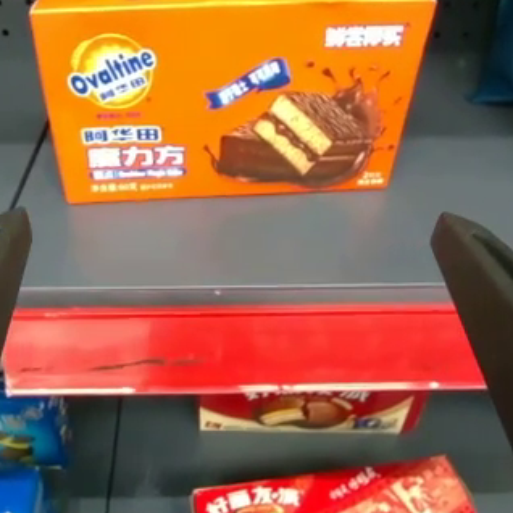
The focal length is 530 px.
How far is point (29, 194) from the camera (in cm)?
29.5
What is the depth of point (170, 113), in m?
0.256
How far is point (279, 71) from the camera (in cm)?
24.6
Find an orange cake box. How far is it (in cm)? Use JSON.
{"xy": [226, 84], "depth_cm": 24.8}
